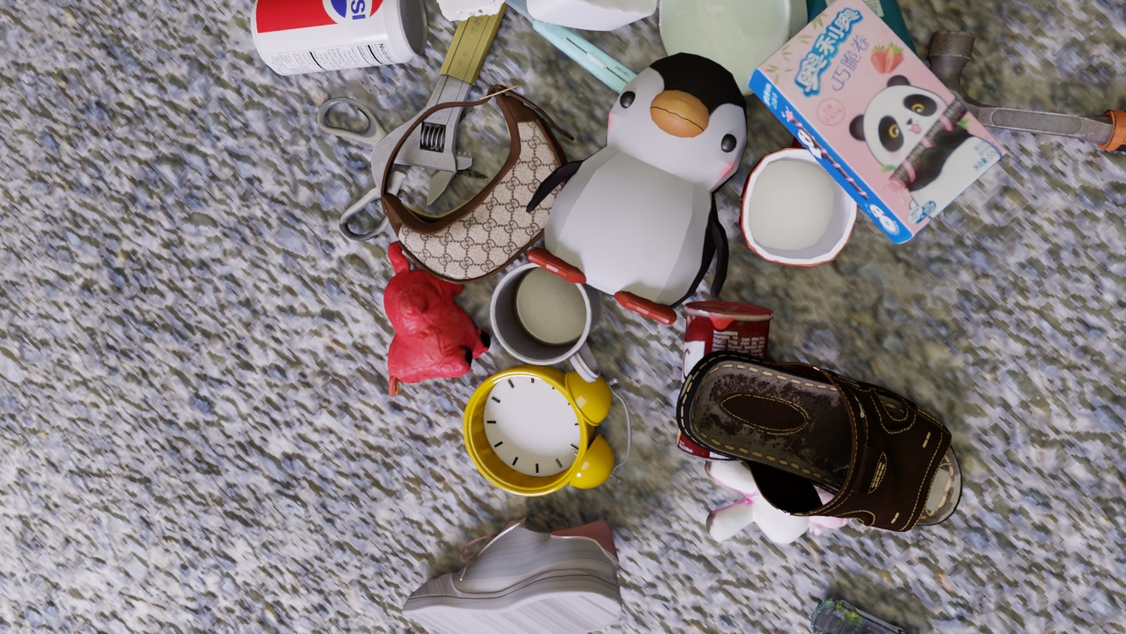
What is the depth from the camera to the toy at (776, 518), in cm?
68.7
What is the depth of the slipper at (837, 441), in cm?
61.5
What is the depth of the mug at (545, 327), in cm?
68.3
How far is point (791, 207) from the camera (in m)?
0.575
